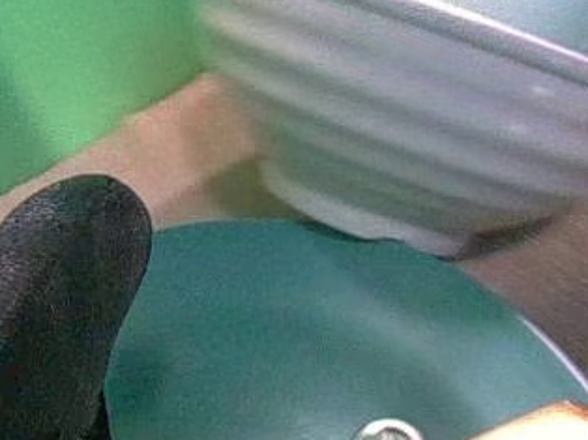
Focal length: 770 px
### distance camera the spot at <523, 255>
249 mm

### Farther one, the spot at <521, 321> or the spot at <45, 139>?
The spot at <45, 139>

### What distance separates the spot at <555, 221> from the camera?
256 mm

